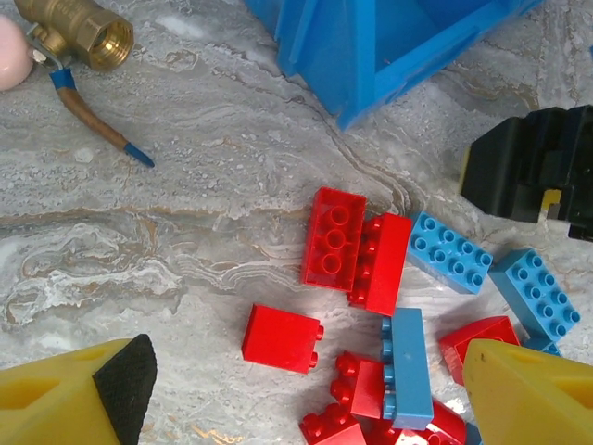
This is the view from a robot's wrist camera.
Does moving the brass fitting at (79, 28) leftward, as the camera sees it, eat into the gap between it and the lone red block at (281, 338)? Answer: no
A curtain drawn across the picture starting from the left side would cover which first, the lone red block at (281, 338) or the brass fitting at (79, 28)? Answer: the brass fitting
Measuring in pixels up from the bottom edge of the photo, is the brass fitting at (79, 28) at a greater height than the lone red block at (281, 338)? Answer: yes
